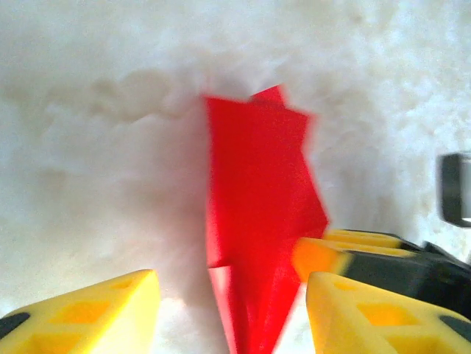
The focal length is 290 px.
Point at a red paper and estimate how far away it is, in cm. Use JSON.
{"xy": [263, 203], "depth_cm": 15.8}
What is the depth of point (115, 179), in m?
0.145
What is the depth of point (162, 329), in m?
0.158
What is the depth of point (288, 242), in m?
0.173
